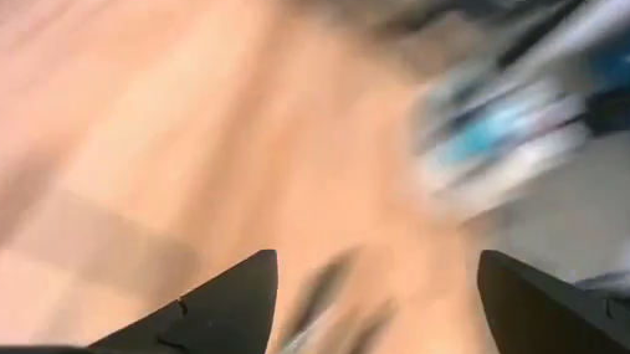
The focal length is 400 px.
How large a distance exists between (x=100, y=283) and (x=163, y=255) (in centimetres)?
5.1

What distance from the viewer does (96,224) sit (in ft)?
1.091

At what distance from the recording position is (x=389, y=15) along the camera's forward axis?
0.789 m

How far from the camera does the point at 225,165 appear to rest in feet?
1.415

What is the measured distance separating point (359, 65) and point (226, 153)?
13.82 inches

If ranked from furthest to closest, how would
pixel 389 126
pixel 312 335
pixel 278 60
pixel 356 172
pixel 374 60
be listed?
pixel 374 60 → pixel 389 126 → pixel 278 60 → pixel 356 172 → pixel 312 335

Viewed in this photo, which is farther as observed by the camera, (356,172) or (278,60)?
(278,60)

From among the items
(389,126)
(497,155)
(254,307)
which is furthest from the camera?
(389,126)

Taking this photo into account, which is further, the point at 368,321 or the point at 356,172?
the point at 356,172

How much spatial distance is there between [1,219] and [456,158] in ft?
1.500

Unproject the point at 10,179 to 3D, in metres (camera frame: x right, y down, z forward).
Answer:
(-0.227, 0.002, 0.319)

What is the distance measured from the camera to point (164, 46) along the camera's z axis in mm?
477

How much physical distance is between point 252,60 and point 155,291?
0.334m

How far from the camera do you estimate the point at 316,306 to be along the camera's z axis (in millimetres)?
396

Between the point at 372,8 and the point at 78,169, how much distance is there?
624 millimetres

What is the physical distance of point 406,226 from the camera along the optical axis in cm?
53.6

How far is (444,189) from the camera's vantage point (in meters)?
0.516

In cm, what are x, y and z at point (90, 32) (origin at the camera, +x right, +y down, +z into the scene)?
(-22.5, -14.4, 43.1)

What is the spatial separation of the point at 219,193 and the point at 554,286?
0.360 m

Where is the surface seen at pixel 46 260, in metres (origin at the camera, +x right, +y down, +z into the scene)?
(-0.192, 0.060, 0.301)

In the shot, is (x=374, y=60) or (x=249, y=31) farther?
(x=374, y=60)

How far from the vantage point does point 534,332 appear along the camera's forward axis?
0.076 metres

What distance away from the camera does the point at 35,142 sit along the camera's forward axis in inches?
13.52
